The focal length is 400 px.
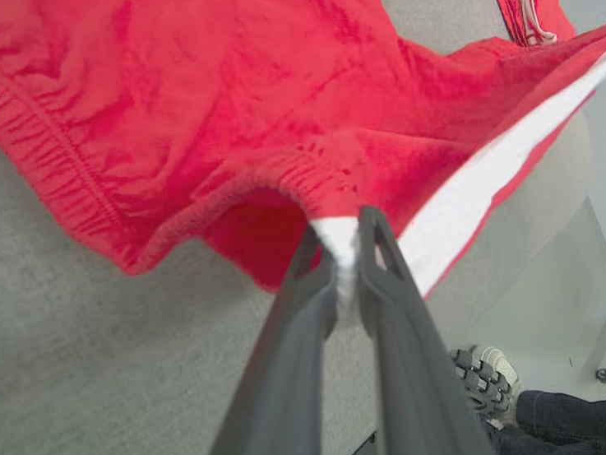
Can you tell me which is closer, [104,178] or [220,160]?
[104,178]

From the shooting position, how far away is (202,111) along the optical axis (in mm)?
188

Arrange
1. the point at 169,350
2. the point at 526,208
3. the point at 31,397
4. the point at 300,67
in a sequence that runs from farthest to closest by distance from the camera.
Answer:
1. the point at 526,208
2. the point at 300,67
3. the point at 169,350
4. the point at 31,397

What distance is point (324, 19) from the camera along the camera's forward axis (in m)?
0.235

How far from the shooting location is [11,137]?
0.497 feet

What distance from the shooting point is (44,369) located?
0.529ft

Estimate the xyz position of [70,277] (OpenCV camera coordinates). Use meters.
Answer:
(-0.088, 0.019, 0.167)

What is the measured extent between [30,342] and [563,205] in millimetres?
441

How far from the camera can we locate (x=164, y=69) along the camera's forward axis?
0.183m

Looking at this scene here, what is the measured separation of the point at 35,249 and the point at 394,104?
0.660ft

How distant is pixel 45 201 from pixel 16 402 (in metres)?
0.071

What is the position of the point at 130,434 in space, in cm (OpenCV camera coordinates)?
(-6.7, 8.1, 17.4)

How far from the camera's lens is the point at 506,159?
131 millimetres

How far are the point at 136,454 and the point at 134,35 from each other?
6.83 inches

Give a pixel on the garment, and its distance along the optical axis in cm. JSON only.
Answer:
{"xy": [178, 71], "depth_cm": 18.6}

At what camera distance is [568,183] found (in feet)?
1.321

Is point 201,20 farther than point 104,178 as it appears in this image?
Yes

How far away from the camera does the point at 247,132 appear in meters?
0.202
